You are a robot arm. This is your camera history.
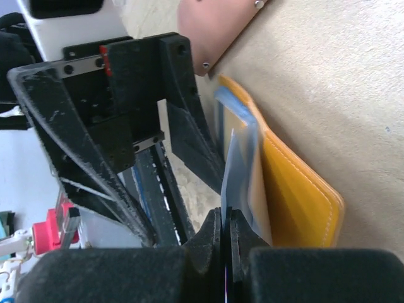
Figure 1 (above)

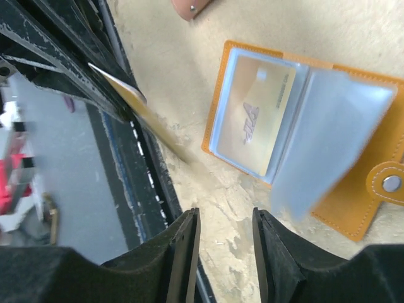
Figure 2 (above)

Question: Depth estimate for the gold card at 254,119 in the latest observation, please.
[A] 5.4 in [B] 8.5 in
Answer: [B]

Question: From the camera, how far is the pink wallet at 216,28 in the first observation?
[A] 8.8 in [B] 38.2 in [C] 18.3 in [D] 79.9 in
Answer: [A]

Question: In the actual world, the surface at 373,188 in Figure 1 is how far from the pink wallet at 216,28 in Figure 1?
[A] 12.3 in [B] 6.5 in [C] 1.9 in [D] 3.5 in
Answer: [B]

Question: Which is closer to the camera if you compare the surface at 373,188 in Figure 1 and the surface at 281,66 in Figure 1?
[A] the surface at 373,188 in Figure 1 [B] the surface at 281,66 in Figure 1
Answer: [A]

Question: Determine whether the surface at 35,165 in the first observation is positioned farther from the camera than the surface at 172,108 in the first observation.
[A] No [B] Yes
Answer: [B]

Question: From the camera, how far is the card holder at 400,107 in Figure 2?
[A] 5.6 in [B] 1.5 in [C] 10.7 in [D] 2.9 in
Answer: [A]

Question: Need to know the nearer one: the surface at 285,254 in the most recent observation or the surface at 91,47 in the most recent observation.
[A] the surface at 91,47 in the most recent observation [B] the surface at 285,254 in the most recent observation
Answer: [B]

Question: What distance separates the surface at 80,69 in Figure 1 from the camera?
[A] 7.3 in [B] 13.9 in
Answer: [A]

